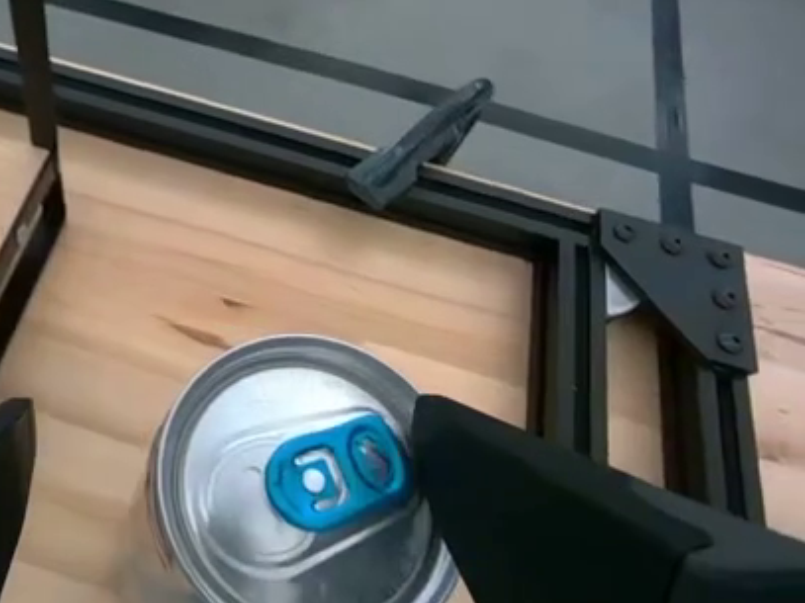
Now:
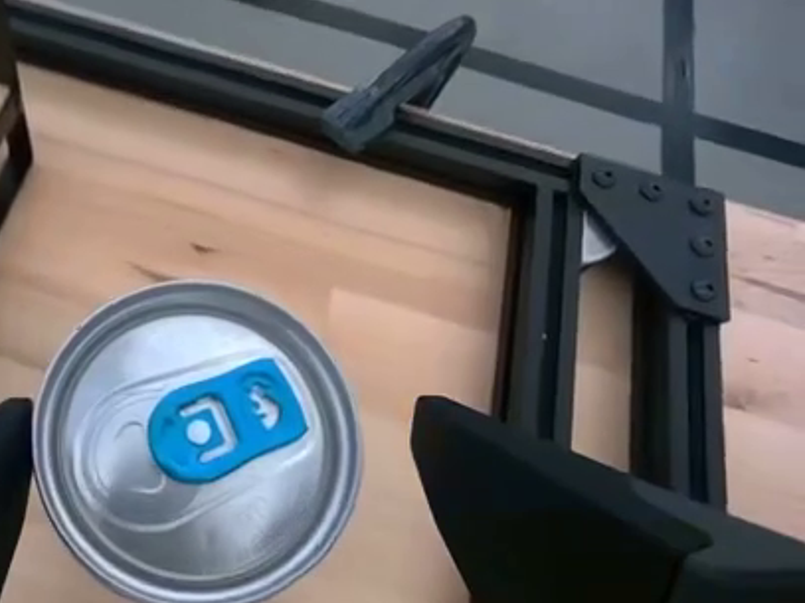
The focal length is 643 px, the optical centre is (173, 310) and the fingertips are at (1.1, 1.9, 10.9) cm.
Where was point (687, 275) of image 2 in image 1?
[712, 328]
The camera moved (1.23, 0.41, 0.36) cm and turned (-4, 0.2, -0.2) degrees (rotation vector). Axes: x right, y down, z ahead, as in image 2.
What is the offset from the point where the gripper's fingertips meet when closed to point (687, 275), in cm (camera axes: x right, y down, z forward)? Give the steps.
Match in image 1: (712, 328)
Lens distortion: small, but the point shifts too little to triangulate reliably
Estimated depth ≈ 25.7 cm
Right of the camera ≈ 20.9 cm
Down from the camera ≈ -1.4 cm
From the fingertips = (right, down, depth) - fingertips = (20.9, -1.4, 25.7) - (1.1, 1.9, 10.9) = (19.8, -3.3, 14.8) cm
Would closing now pinch that exact spot? no
